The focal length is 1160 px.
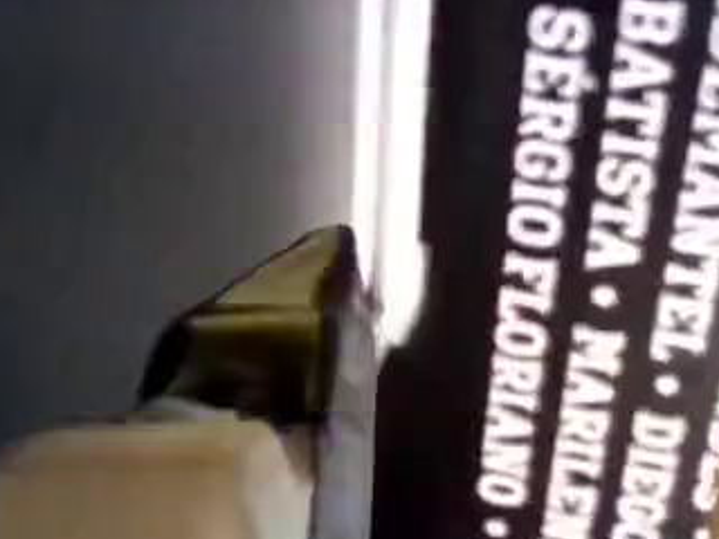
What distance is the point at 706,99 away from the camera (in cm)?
56.9

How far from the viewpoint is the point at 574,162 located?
611mm

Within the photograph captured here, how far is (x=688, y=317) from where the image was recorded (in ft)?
2.053

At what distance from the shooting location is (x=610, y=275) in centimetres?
63.2

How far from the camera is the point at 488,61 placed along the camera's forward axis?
60.2 cm

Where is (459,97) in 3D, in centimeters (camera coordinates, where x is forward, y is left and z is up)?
(61.7, -5.3, 9.0)

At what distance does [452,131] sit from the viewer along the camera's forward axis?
2.056 ft

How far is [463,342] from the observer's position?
689 millimetres

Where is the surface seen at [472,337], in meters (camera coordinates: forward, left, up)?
(0.685, -0.067, -0.040)

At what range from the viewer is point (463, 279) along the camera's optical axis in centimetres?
66.8

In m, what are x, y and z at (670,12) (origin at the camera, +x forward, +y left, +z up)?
(0.557, -0.150, 0.124)

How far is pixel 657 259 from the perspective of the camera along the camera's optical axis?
2.025ft
